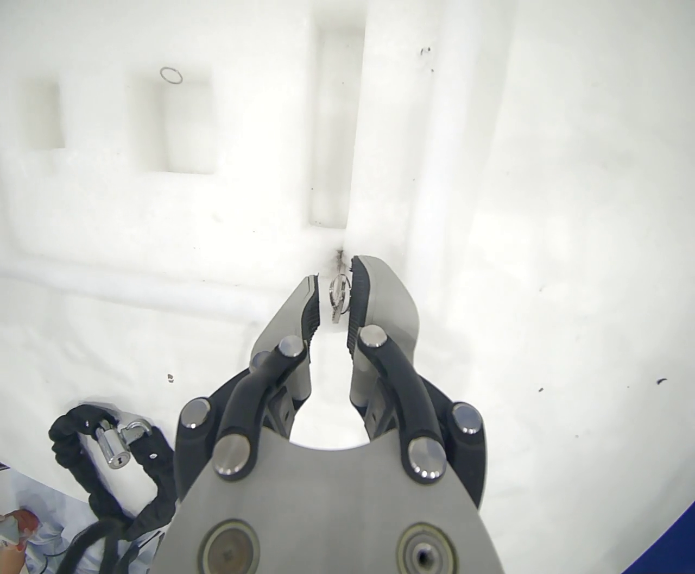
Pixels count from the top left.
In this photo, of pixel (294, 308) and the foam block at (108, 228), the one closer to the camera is pixel (294, 308).
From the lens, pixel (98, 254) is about 7.8 in away.
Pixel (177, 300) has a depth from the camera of 8.0 in.
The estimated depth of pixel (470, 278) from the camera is 6.7 in.
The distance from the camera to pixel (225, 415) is 2.5 in.
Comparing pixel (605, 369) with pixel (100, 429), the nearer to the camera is pixel (605, 369).
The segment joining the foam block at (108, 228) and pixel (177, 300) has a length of 2.9 in.
